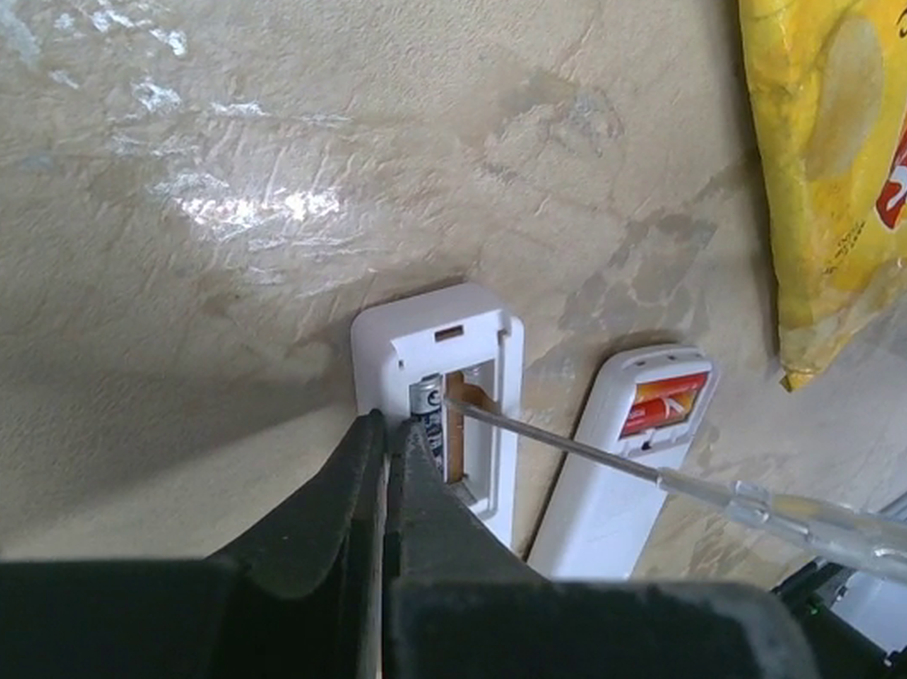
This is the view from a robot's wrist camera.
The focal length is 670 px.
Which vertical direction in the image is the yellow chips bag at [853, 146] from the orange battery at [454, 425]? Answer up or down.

up

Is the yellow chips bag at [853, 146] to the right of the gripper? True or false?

True.

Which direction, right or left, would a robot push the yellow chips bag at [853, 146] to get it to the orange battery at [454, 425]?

left

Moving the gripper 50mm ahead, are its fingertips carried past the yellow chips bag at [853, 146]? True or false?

False.

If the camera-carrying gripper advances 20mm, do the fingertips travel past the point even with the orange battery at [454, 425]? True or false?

True.

